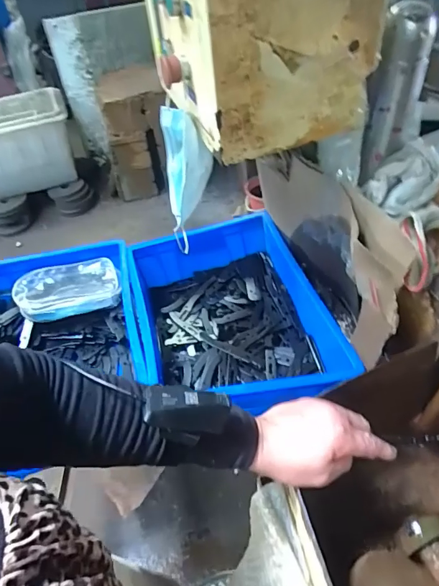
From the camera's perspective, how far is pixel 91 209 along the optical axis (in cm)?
225.1

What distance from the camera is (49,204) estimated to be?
2179 millimetres

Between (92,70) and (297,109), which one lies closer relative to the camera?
(297,109)

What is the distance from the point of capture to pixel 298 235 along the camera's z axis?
775mm

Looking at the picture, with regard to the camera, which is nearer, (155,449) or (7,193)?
(155,449)

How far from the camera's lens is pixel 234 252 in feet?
2.937

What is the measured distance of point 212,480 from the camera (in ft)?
4.014

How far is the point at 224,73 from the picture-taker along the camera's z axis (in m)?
0.432

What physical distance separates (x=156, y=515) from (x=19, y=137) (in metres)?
1.740

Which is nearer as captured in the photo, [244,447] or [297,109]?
[244,447]

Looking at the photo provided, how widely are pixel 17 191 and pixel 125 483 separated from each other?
1.618 meters

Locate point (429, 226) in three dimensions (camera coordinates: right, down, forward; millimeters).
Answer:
(262, -82, 533)

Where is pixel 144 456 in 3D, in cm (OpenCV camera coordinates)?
(-6.5, 14.3, 37.3)

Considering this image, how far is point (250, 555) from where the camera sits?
0.560 metres

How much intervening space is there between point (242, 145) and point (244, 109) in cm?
4.5

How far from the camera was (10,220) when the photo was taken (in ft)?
7.269

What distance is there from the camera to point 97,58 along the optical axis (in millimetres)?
2018

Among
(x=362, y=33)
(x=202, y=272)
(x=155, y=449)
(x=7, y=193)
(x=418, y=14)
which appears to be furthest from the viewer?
(x=7, y=193)

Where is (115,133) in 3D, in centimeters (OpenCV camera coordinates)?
(-50.0, -76.5, 202.5)

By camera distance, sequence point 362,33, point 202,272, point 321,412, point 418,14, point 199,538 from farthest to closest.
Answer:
point 199,538 > point 202,272 > point 418,14 > point 362,33 > point 321,412

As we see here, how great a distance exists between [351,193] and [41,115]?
1.808 m

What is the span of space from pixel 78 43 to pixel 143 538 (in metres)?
2.119

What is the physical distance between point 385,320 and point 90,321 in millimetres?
537
